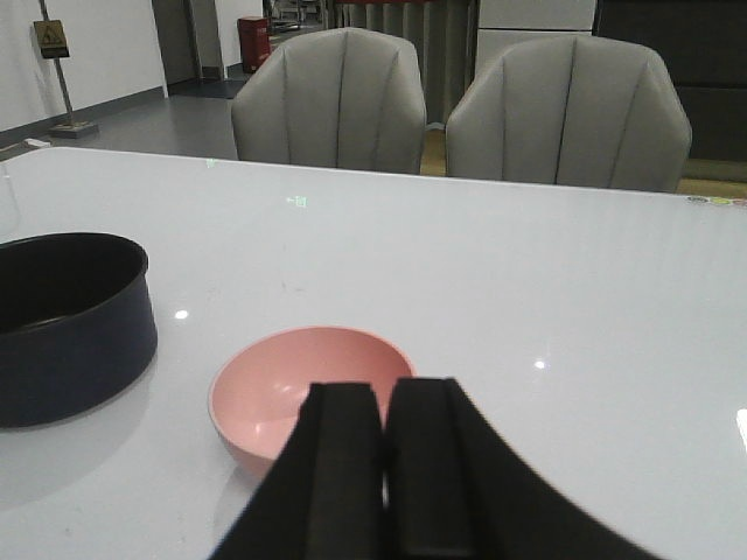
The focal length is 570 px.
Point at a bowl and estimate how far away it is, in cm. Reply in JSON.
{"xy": [280, 379], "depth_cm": 41.6}
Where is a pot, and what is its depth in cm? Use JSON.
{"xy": [64, 321], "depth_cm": 39.7}
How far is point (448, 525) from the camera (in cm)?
8.0
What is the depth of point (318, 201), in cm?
81.5
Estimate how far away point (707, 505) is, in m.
0.352
